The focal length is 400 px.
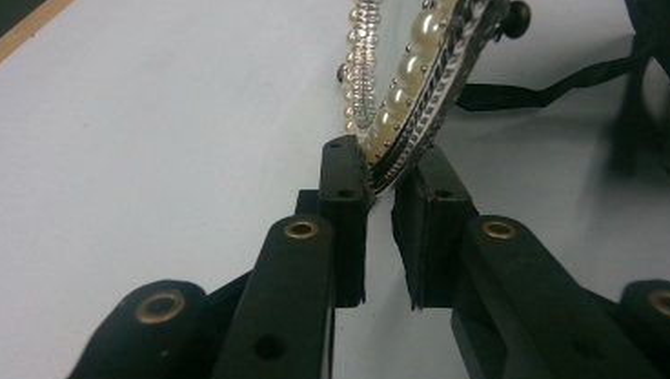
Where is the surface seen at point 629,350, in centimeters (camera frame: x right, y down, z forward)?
(3.7, 2.1, 4.8)

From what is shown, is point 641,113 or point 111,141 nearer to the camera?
point 641,113

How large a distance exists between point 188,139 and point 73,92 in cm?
10.6

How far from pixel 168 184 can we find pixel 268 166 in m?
0.046

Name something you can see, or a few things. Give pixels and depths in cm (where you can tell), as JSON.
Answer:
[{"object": "pearl-trimmed oval mirror", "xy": [423, 70]}, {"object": "black ribbon", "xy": [554, 90], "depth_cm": 14.8}]

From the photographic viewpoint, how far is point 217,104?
195mm

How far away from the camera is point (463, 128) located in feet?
0.496

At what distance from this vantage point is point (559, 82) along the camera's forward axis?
15.0cm

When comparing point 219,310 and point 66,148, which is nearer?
point 219,310

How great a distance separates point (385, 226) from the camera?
0.423 feet

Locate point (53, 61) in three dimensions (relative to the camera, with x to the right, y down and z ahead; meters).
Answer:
(-0.187, -0.085, 0.267)

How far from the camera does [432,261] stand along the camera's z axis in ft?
0.267

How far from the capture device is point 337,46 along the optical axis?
7.72 inches

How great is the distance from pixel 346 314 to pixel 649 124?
0.122 m

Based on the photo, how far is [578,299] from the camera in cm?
5.6

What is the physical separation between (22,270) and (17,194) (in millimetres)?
49

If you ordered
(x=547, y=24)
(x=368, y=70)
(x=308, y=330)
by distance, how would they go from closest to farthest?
1. (x=308, y=330)
2. (x=368, y=70)
3. (x=547, y=24)

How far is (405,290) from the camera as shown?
4.84 inches
